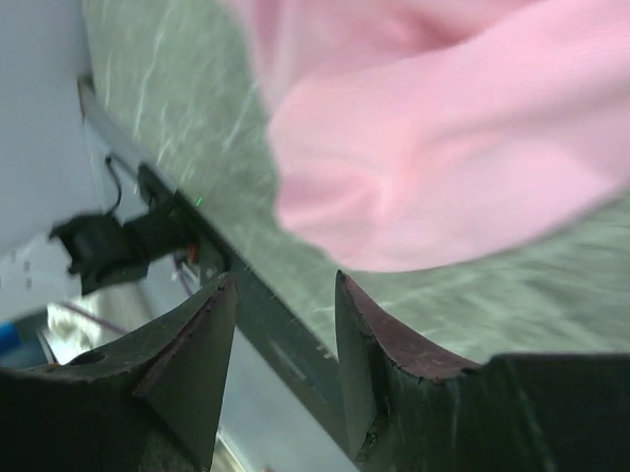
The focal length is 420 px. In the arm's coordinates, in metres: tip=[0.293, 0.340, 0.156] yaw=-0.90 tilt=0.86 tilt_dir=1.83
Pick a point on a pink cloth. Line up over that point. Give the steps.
Pink cloth: at (450, 157)
Going straight down, the gripper lands at: (458, 180)
Gap right in the image ≈ -0.007 m
Gap up in the image ≈ 0.012 m
Image right, in the arm's axes = (cos(yaw), sin(yaw)) = (cos(-0.90), sin(-0.90)) = (0.622, -0.783)
Image up, in the arm's axes = (-sin(yaw), cos(yaw)) = (0.783, 0.622)
Move = gap right × image right + gap up × image up = -0.007 × (0.622, -0.783) + 0.012 × (0.783, 0.622) = (0.005, 0.013) m
Target = tip + move = (0.293, 0.340) + (0.005, 0.013) = (0.298, 0.353) m
Length of the move = √(0.005² + 0.013²) = 0.014 m
Already lined up (within 0.02 m)? 0.014 < 0.02, so yes
